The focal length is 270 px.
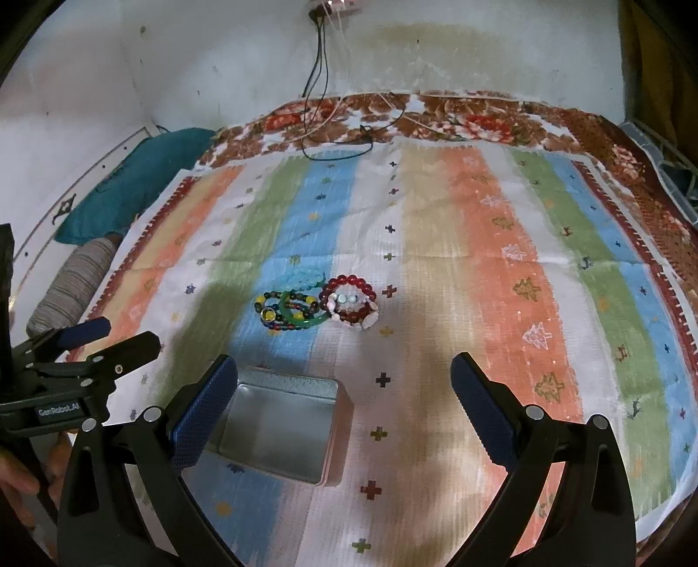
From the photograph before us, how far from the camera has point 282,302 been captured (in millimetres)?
342

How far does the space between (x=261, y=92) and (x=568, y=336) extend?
112.9 centimetres

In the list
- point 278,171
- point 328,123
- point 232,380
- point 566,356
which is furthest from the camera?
point 328,123

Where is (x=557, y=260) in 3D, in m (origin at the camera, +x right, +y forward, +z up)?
(0.318, 0.317, 0.038)

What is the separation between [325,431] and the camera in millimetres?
237

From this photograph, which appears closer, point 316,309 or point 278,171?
point 316,309

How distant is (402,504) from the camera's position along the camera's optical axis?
0.571ft

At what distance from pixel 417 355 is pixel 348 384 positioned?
0.259ft

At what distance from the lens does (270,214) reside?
1.617 feet

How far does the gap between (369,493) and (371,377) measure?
120 mm

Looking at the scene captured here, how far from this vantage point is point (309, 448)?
0.744 feet

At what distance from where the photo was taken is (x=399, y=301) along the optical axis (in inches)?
12.58

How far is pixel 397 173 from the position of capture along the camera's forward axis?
20.12 inches

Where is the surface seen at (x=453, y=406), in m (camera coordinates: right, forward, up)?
(0.103, 0.229, -0.119)

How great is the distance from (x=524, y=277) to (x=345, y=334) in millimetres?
253

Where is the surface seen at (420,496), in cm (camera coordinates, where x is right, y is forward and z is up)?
(6.4, 17.6, -18.7)

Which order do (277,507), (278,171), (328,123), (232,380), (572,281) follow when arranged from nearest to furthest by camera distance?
(232,380) → (277,507) → (572,281) → (278,171) → (328,123)

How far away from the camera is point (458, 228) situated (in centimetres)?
38.4

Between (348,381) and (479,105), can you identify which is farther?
(479,105)

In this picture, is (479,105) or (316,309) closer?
(316,309)

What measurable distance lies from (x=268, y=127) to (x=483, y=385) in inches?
39.14

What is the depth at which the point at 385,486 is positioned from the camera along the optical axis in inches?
7.46

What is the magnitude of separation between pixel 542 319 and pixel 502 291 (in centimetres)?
6.7
